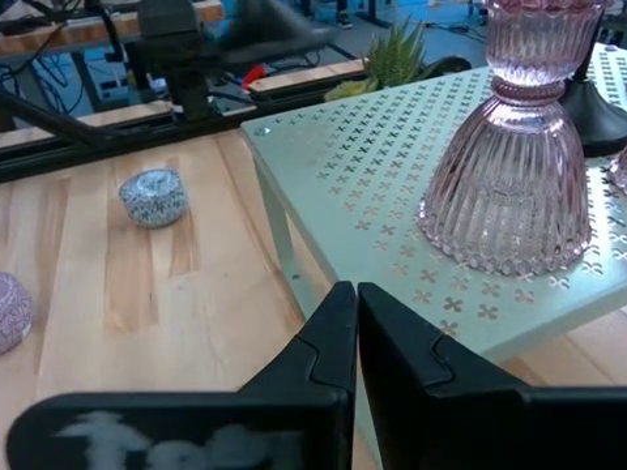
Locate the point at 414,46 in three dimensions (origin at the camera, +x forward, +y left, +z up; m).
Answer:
(0.484, -0.117, 0.218)

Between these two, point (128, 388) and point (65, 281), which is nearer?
point (128, 388)

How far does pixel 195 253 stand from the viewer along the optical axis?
0.401 m

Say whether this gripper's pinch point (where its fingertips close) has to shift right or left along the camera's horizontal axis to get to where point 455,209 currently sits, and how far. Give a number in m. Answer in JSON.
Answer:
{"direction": "right", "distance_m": 0.042}

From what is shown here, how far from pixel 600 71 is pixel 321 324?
34.6 centimetres

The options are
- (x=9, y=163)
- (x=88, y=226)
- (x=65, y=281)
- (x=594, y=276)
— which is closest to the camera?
(x=594, y=276)

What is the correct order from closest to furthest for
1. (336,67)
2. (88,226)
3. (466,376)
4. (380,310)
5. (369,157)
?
(466,376) → (380,310) → (369,157) → (88,226) → (336,67)

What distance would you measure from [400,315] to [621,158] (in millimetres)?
183

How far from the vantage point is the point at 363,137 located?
0.257m

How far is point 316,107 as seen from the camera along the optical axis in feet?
0.976

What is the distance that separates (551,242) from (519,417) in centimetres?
12.8

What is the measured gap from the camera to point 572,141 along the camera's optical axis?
0.144 metres

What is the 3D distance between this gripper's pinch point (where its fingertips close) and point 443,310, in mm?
51

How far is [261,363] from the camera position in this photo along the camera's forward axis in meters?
0.298

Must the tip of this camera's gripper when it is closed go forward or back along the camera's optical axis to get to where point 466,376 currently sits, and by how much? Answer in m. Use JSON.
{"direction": "back", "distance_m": 0.049}

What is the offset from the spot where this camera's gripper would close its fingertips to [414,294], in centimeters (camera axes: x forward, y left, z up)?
(4.6, -2.4, -0.4)

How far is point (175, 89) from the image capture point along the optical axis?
57.4 cm

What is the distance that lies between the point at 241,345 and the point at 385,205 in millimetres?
170

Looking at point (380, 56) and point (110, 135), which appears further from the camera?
point (110, 135)

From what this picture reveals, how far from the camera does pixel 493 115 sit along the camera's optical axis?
0.498 feet

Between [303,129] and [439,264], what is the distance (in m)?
0.144

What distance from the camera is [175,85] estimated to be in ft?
1.865

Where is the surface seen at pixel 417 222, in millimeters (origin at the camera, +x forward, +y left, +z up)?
(189, -46, 6)

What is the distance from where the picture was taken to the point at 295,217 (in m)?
0.205

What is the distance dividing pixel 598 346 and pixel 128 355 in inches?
13.05

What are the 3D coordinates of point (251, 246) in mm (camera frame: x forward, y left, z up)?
(402, 58, -10)
